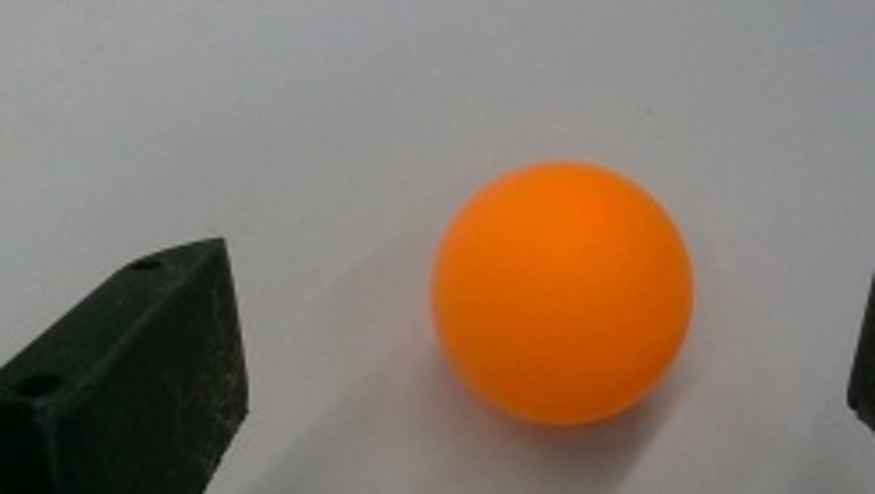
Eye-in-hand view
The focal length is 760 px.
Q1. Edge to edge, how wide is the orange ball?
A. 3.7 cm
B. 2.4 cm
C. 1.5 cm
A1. A

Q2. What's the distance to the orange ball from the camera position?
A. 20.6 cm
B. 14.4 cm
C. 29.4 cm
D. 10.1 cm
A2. D

